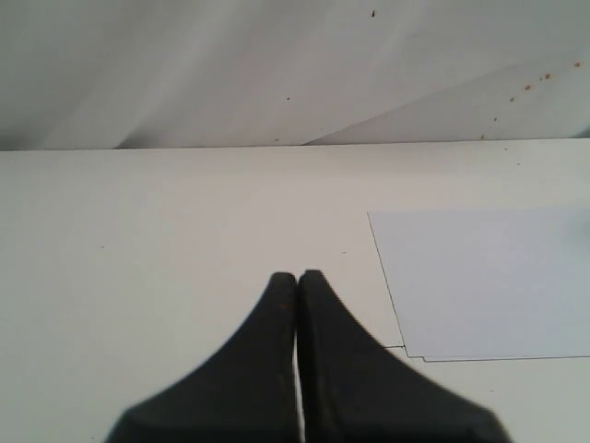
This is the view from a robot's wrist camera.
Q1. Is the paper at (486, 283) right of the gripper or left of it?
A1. right

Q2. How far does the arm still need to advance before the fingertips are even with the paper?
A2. 27 cm

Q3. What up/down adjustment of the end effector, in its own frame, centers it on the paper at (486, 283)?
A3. 15 cm down

